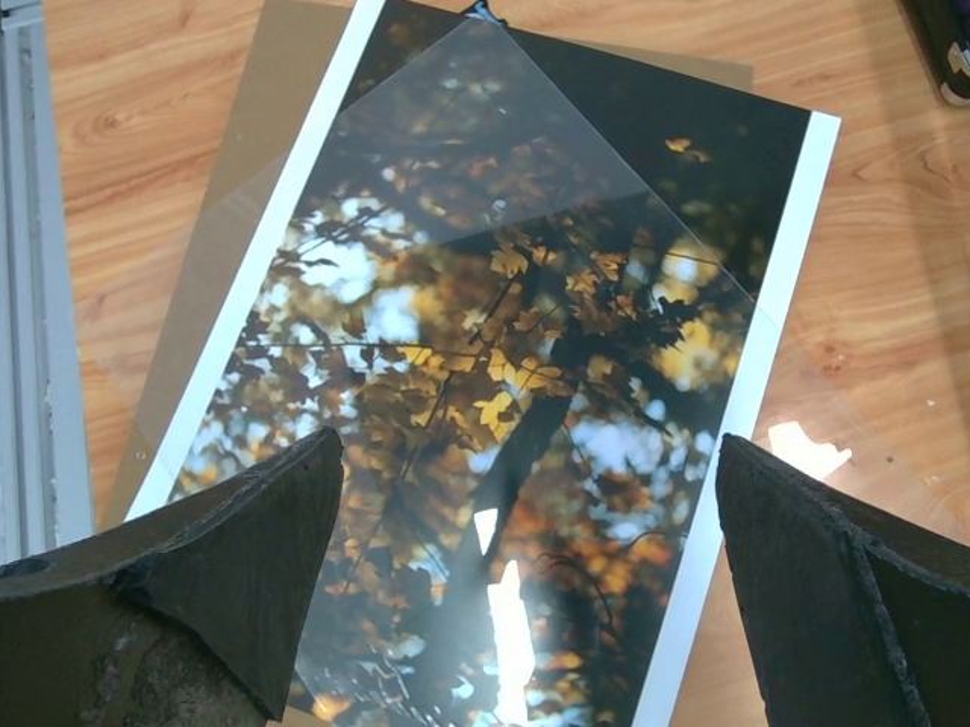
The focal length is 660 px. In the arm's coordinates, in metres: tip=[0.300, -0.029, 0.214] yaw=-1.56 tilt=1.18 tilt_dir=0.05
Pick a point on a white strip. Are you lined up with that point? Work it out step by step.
White strip: pixel (267, 238)
Where the gripper would land, going straight down: (560, 512)
Error right in the image ~ -0.167 m
Error up in the image ~ 0.153 m
Image right, in the arm's axes = (cos(yaw), sin(yaw)) = (cos(-1.56), sin(-1.56)) = (0.011, -1.000)
Image up, in the arm's axes = (-sin(yaw), cos(yaw)) = (1.000, 0.011)
Move = error right * image right + error up * image up = -0.167 * (0.011, -1.000) + 0.153 * (1.000, 0.011) = (0.151, 0.169) m
Goal = tip + move = (0.300, -0.029) + (0.151, 0.169) = (0.451, 0.140) m
Distance to move = sqrt(0.151**2 + 0.169**2) = 0.227 m
Lined up (within 0.02 m)? 0.227 >= 0.02, so no
